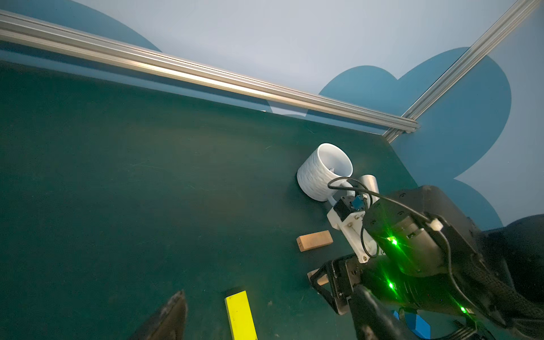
Need depth of the spot at pixel 104,173 from the camera. (in centimetres) Answer in JSON.
Answer: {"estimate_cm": 30.4}
Guess how far the spot at pixel 137,113 is from the lens. (in centimetres) Answer in JSON.
Answer: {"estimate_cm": 38.6}
Which is farther away in this picture, the spot at pixel 422,206 or the spot at pixel 79,32? Answer in JSON.
Answer: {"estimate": "spot at pixel 79,32"}
What's the 3D distance the spot at pixel 198,153 to the spot at pixel 151,196? (in centimetres) Answer in JSON.
Answer: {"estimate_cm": 11.9}
Which is at less depth: the spot at pixel 151,196 or the spot at pixel 198,153? Answer in JSON.
Answer: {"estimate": "spot at pixel 151,196"}
For this image, determine the depth of the spot at pixel 58,99. (in centimetres) Answer in JSON.
Answer: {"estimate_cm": 34.1}
need distance the spot at pixel 58,99 to the spot at pixel 422,206
(in centimetres) Answer in JSON.
Answer: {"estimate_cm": 55.9}
